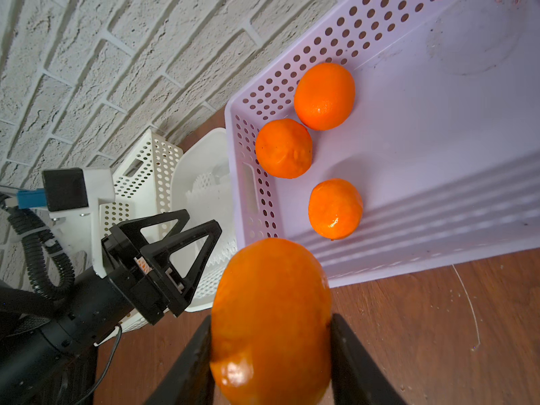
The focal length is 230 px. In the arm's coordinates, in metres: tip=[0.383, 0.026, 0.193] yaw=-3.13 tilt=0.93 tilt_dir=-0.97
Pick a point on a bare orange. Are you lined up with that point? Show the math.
Bare orange: at (271, 322)
Going straight down, the gripper lands at: (276, 328)
Offset right in the picture ~ 0.011 m (as if seen from straight overhead; perspective puts the point's pixel left of the landing spot)
Offset up in the picture ~ 0.007 m
Picture right, in the arm's axes = (cos(yaw), sin(yaw)) = (cos(-3.13), sin(-3.13)) = (-1.000, -0.012)
Picture up, in the arm's axes = (-sin(yaw), cos(yaw)) = (0.012, -1.000)
Move = offset right * picture right + offset up * picture up = 0.011 * (-1.000, -0.012) + 0.007 * (0.012, -1.000) = (-0.011, -0.007) m
New position = tip + move = (0.383, 0.026) + (-0.011, -0.007) = (0.372, 0.019) m
Distance to move = sqrt((-0.011)**2 + (-0.007)**2) = 0.013 m
Lined up (within 0.02 m)? 0.013 < 0.02, so yes
